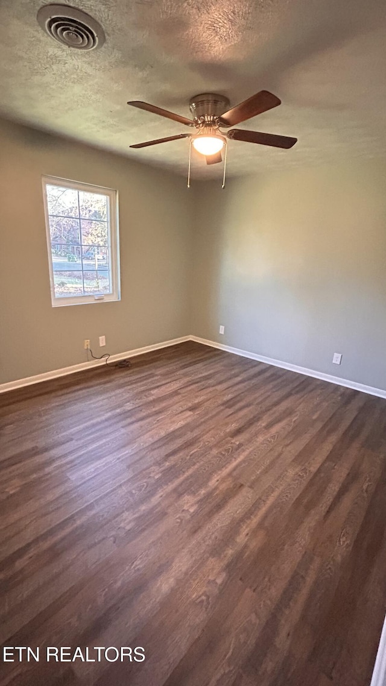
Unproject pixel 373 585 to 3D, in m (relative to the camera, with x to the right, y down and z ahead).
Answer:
(0.84, 1.13, 1.42)

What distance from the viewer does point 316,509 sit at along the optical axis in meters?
1.83

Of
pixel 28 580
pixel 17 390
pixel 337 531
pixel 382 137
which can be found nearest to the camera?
pixel 28 580

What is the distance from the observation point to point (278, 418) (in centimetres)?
280

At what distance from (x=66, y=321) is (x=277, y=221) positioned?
109 inches

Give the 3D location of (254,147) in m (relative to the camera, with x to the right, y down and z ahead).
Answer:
(0.58, -1.81, 2.85)

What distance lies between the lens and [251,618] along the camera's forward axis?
1.27m

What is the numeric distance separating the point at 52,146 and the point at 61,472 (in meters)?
2.90

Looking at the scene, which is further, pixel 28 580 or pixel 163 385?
pixel 163 385

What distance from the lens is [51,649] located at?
1.15 metres

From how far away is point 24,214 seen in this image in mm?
2861

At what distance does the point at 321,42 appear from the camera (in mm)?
1421

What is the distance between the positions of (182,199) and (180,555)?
13.6ft

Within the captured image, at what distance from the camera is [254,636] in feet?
3.97

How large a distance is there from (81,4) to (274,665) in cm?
273

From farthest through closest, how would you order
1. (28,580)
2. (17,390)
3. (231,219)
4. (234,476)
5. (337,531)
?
(231,219)
(17,390)
(234,476)
(337,531)
(28,580)

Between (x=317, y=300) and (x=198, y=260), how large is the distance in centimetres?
191

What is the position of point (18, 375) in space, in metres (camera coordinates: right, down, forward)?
(-1.78, 0.34, 3.13)

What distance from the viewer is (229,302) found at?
14.6 ft

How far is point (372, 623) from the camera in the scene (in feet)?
4.19

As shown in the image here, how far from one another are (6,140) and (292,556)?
12.0 feet

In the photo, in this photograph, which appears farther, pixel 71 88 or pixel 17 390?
pixel 17 390

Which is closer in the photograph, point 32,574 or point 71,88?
point 32,574
